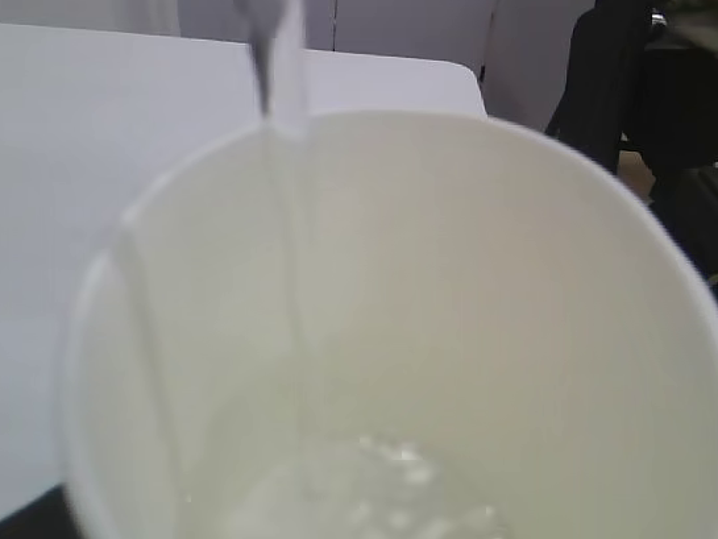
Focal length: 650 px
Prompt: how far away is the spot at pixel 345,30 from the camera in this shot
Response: Estimated at 1.754 m.

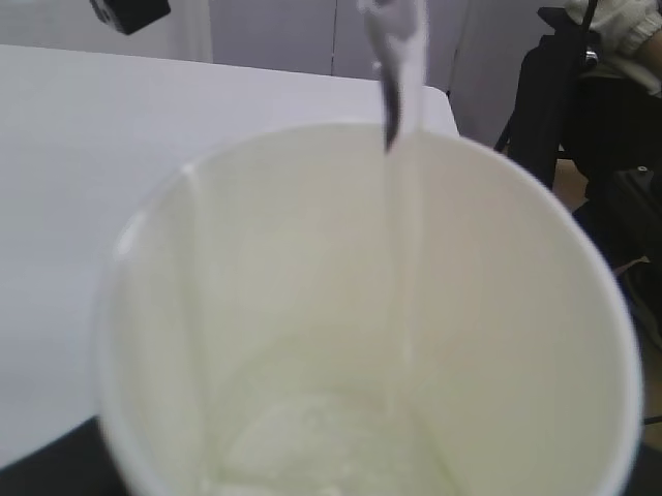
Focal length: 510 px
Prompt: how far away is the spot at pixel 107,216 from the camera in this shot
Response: Estimated at 0.373 m.

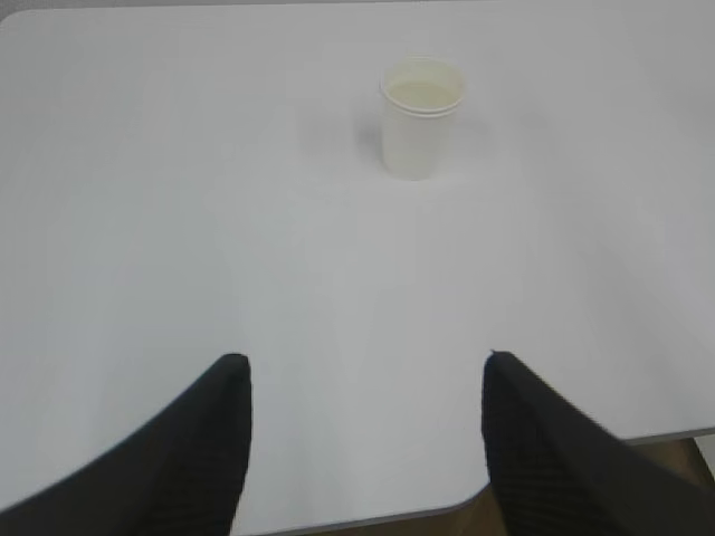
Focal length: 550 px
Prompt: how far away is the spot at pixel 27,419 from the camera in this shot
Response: Estimated at 0.357 m.

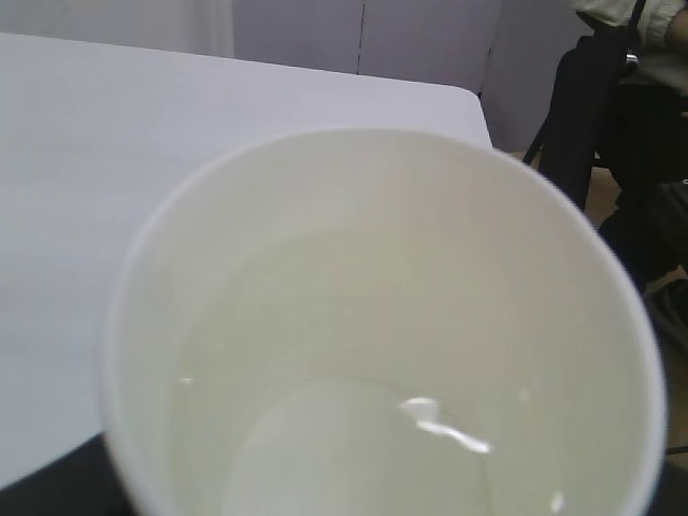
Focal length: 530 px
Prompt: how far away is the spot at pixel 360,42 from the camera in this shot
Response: Estimated at 1.713 m.

